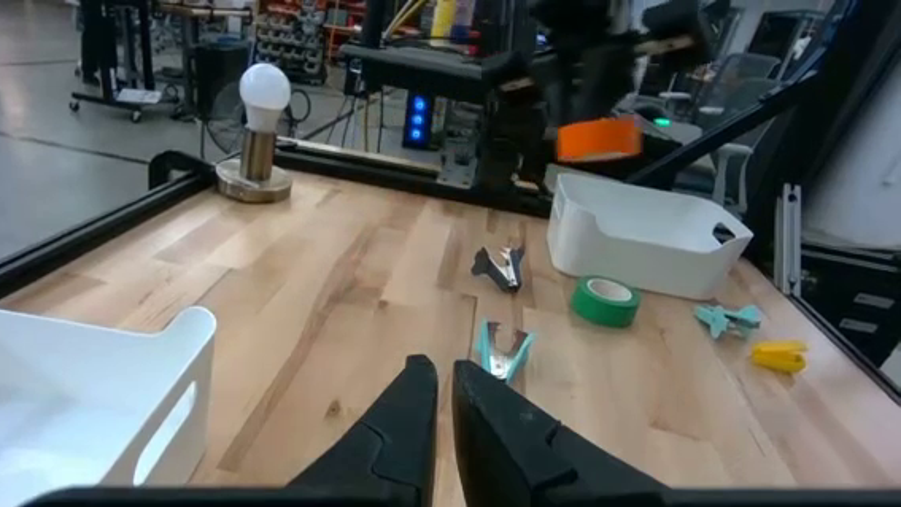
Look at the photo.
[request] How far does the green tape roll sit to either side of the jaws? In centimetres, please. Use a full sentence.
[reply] The arm's lateral step to align the jaws with the green tape roll is 18.8 cm to the right.
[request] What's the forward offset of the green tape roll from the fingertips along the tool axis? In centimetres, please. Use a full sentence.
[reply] The approach depth from the fingertips to the green tape roll is about 36.2 cm.
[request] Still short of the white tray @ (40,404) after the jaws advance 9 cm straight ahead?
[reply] Yep.
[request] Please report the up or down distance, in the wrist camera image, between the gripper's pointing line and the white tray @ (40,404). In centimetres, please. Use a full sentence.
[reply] According to the wrist camera, the white tray @ (40,404) sits relative to the claw's center line at 11.9 cm down.
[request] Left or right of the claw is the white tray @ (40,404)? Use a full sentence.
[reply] The lateral correction needed for the white tray @ (40,404) is to the left.
